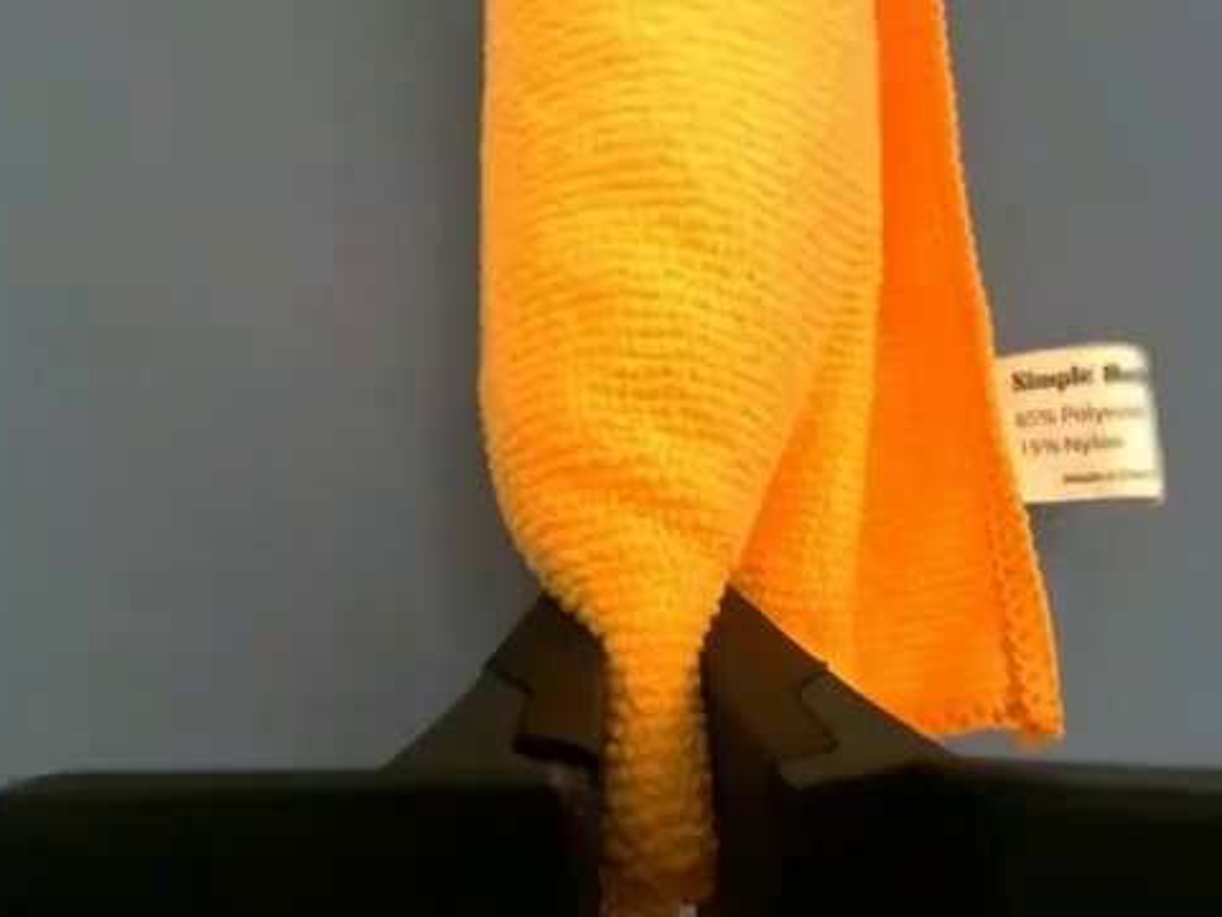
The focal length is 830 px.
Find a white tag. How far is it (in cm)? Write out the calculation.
Pixel: (1080, 424)
Opposite edges: (1073, 348), (1091, 499)
Apparent size = sqrt((1091 - 1073)**2 + (499 - 348)**2) = 152 px
True size ~ 2.3 cm
Depth = focal length * true size / apparent size = 830 * 2.3 / 152 = 12.6 cm
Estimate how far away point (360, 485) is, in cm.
11.5
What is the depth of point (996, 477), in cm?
11.6
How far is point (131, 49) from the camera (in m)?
0.12
